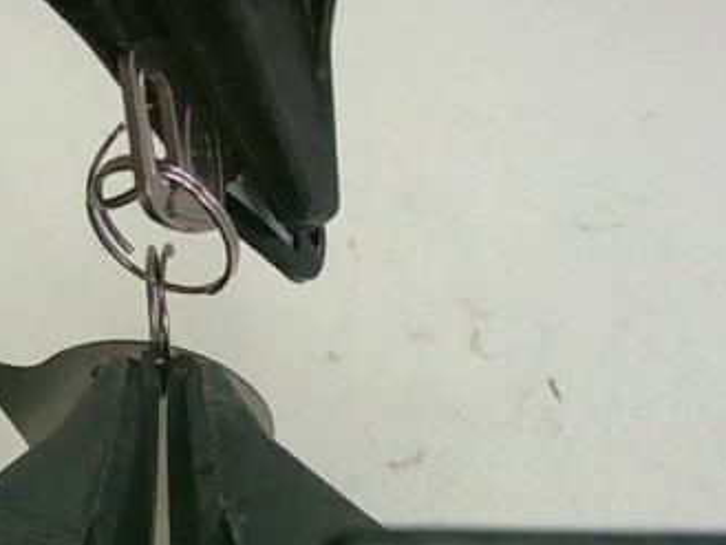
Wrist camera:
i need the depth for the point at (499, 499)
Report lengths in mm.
441 millimetres
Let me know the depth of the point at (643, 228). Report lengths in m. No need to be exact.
0.60 metres
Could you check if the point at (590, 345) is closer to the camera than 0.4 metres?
no
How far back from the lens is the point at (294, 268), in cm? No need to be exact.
15 centimetres
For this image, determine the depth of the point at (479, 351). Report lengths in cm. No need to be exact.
50 centimetres
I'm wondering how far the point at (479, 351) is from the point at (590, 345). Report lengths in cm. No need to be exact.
6 centimetres
